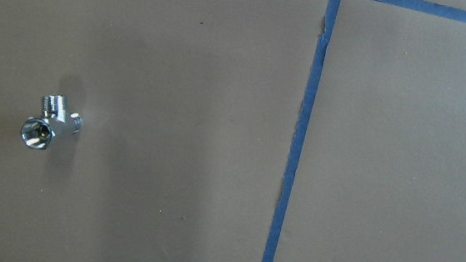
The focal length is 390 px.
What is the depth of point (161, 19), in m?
0.34
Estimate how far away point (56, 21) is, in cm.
34.5
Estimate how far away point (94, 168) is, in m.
0.35
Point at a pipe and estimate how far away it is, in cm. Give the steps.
Pixel: (56, 123)
Opposite edges: (20, 134), (66, 111)
Size in the image = √((66 - 20)² + (134 - 111)²) = 51 px
True size ≈ 3.9 cm
Distance = focal length × true size / size in the image = 390 × 3.9 / 51 = 29.8 cm
